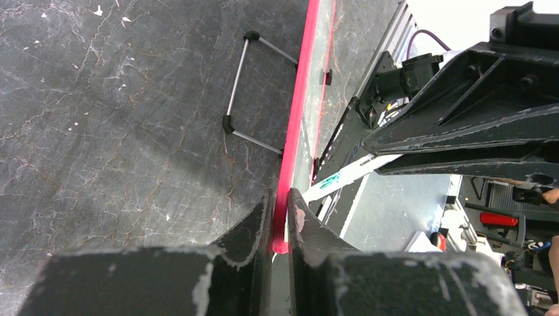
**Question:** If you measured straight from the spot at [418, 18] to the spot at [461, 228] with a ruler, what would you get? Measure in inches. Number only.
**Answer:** 25.0

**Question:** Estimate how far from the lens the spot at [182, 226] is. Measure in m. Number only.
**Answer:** 0.335

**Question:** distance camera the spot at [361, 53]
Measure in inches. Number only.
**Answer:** 23.7

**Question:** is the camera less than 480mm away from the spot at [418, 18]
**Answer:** no

